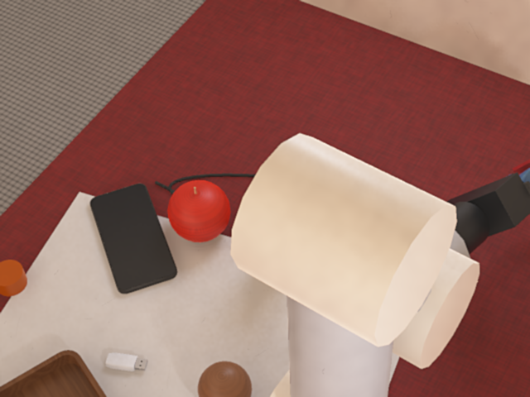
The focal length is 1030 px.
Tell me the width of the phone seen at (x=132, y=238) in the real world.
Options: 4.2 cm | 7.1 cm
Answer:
7.1 cm
